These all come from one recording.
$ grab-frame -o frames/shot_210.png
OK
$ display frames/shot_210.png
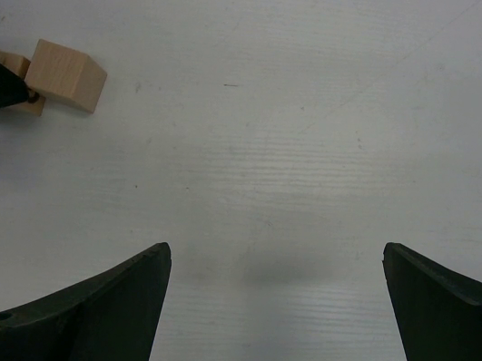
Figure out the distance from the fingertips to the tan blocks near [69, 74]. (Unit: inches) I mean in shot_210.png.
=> Roughly 6.6 inches.
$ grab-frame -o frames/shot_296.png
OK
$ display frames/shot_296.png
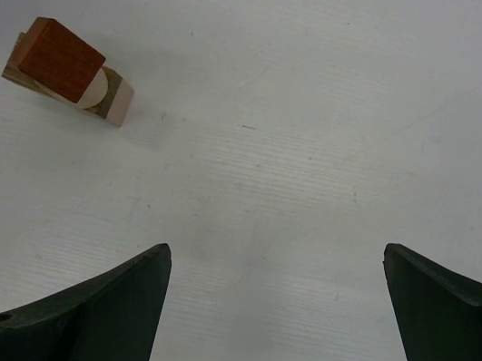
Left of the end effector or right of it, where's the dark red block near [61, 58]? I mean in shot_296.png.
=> Left.
